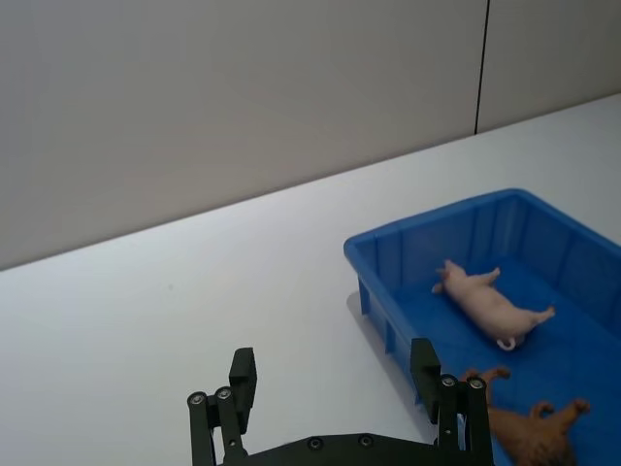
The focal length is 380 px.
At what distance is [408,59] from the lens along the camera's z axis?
0.510 meters

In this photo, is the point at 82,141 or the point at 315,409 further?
the point at 82,141

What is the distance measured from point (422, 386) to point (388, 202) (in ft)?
1.094

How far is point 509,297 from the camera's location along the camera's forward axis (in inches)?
12.86

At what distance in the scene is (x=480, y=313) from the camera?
0.286 metres

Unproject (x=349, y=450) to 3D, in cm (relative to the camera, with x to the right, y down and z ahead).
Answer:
(1.2, 6.9, 11.7)

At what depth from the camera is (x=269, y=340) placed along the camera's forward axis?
0.324 metres

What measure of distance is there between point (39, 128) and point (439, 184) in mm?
462

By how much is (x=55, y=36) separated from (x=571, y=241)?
1.599 feet

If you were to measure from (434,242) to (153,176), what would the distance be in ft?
1.095

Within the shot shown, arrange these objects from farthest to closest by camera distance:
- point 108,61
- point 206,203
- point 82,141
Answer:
point 206,203 > point 82,141 > point 108,61

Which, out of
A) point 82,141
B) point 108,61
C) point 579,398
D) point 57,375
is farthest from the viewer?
point 82,141

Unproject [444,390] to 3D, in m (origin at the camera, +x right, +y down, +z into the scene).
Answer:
(0.053, 0.065, 0.152)

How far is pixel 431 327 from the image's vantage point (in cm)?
30.8

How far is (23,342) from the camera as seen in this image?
1.135 feet

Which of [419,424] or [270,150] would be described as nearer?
[419,424]

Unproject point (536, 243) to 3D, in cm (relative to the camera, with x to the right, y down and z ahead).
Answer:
(19.4, 1.4, 32.8)

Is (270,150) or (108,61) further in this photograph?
(270,150)

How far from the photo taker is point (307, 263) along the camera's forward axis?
1.310 feet

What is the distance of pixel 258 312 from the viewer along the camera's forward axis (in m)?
0.350

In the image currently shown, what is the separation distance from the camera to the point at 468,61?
0.541m

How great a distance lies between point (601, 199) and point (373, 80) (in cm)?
30.8

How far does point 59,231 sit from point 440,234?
429mm
